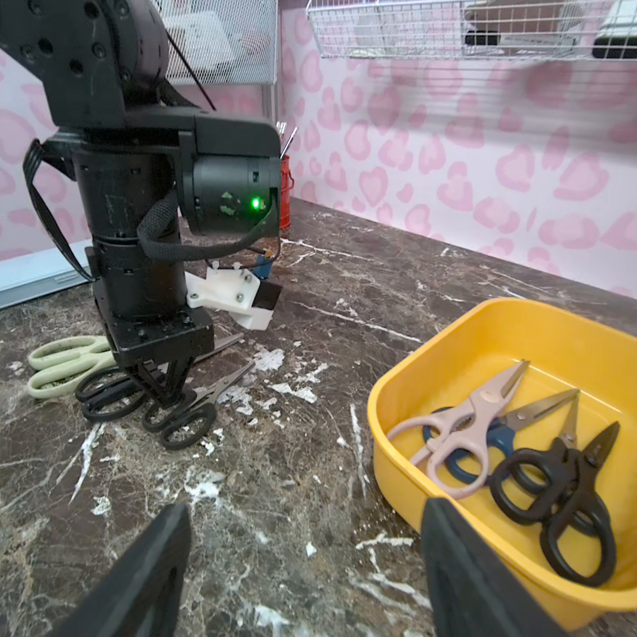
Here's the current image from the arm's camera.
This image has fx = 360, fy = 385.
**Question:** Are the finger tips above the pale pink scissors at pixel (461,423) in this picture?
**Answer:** No.

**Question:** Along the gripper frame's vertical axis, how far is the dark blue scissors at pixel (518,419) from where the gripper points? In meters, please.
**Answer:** 0.119 m down.

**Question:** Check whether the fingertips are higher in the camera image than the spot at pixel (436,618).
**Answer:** Yes.

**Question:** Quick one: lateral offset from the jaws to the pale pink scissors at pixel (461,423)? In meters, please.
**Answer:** 0.129 m to the right.

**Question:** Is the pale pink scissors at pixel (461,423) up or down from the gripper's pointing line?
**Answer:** Down.

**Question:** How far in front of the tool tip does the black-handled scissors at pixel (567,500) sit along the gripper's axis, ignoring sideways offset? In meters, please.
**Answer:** Roughly 0.094 m.

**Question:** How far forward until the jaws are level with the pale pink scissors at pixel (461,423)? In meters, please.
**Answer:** Roughly 0.162 m.

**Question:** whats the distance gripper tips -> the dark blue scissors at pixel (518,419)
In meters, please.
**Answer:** Roughly 0.280 m.

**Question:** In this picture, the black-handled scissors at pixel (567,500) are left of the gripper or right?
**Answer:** Right.

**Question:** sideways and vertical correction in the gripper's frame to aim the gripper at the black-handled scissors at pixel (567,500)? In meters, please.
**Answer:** 0.170 m to the right; 0.111 m down.

